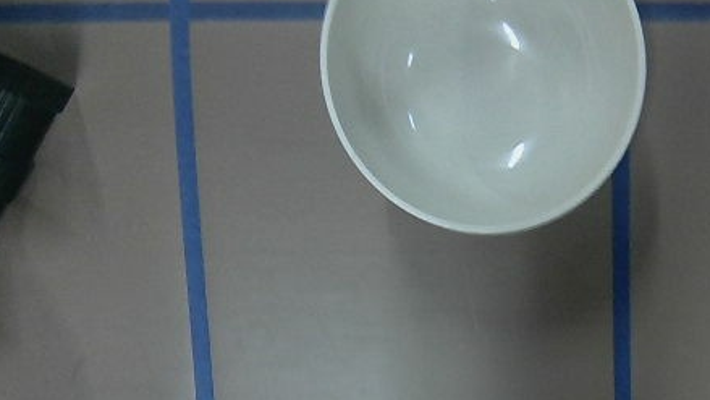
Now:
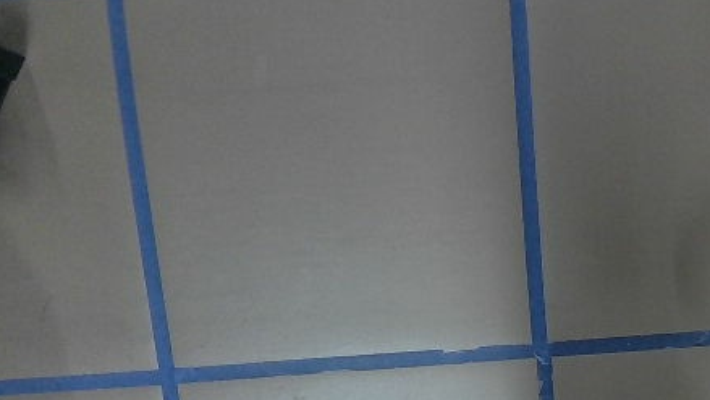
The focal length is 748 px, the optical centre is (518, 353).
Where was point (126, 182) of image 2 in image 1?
[179, 237]
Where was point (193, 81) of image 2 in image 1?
[264, 131]
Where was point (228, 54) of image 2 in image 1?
[307, 103]
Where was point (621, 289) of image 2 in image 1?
out of view
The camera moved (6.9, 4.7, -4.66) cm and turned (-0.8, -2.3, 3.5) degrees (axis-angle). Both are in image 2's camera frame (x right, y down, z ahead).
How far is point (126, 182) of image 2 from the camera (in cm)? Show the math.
Same point in image 1: (179, 237)
Lens distortion: small
With the camera's turn undone = (179, 237) rotated by (0.8, 2.3, -3.5) degrees = (207, 248)
Parallax in x = 207 − 126 = 81 px
Pixels from centre = 207 − 518 = -311 px
Depth = (focal length × move right − pixels from centre × move ahead) ÷ parallax = (748 × 6.9 − (-311) × (-4.66)) ÷ 81 = (5161.2 − 1449.26) ÷ 81 = 3711.94 ÷ 81 = 45.8 cm
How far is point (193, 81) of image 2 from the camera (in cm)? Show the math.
Same point in image 1: (264, 131)
Lens distortion: small
With the camera's turn undone = (264, 131) rotated by (0.8, 2.3, -3.5) degrees = (283, 137)
Parallax in x = 283 − 193 = 90 px
Pixels from centre = 283 − 518 = -235 px
Depth = (focal length × move right − pixels from centre × move ahead) ÷ parallax = (748 × 6.9 − (-235) × (-4.66)) ÷ 90 = (5161.2 − 1095.1) ÷ 90 = 4066.1 ÷ 90 = 45.2 cm
